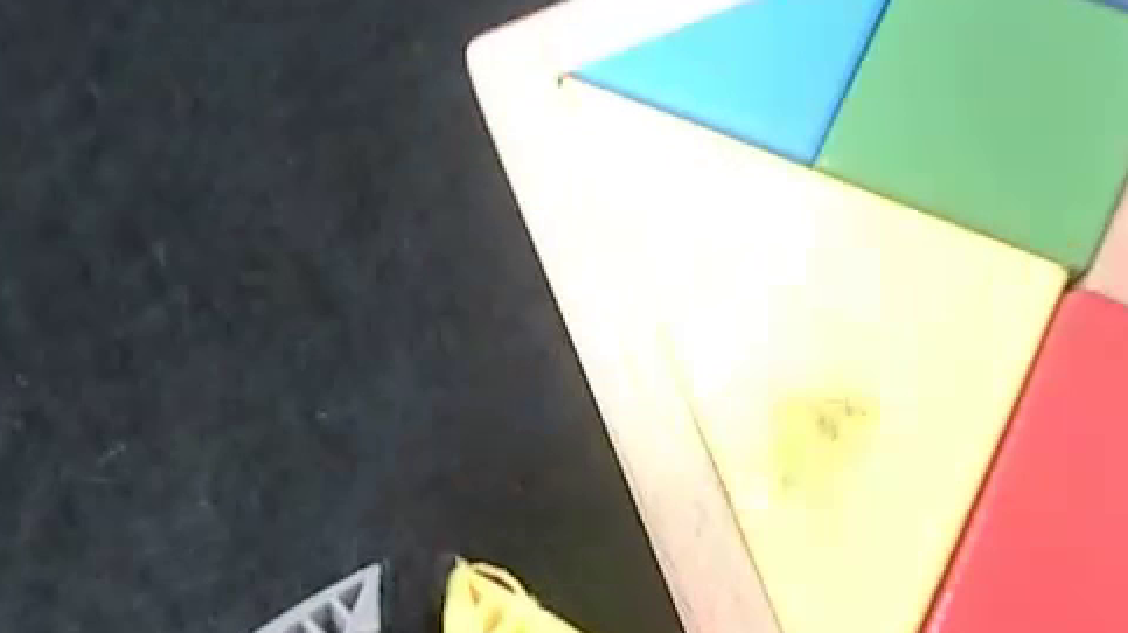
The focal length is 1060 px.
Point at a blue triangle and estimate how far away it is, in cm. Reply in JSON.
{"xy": [762, 71], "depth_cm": 14.6}
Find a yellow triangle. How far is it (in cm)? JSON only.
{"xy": [855, 335], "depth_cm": 13.9}
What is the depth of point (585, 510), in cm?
14.2
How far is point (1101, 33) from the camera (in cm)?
14.0
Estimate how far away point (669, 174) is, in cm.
14.5
